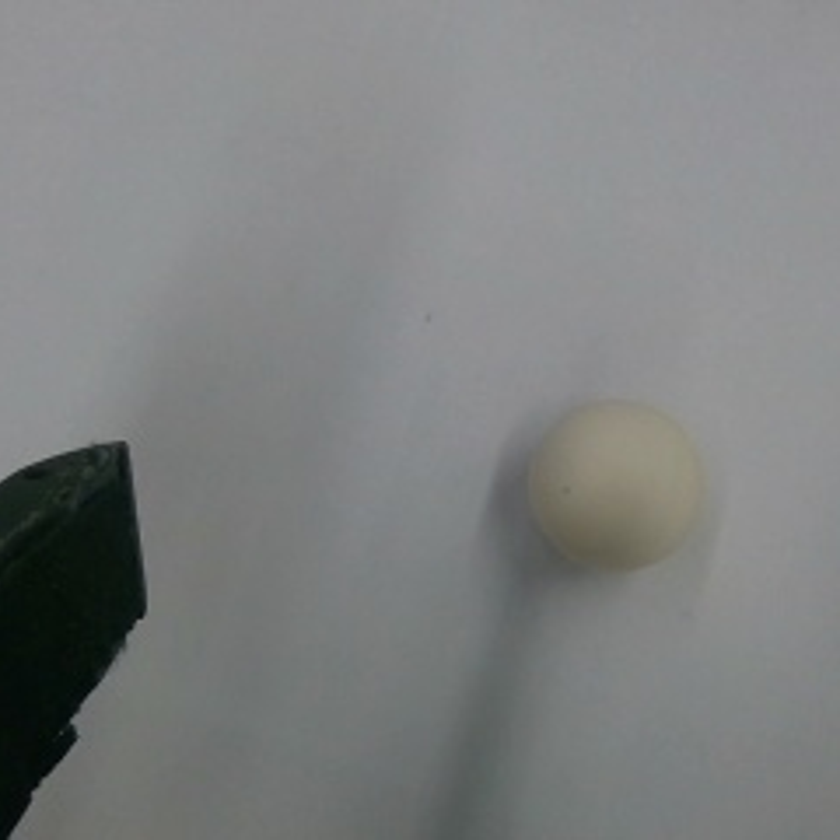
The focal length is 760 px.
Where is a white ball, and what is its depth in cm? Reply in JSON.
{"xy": [610, 481], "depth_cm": 16.6}
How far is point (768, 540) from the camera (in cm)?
19.6
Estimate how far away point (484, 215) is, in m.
0.227
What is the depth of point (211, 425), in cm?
22.2
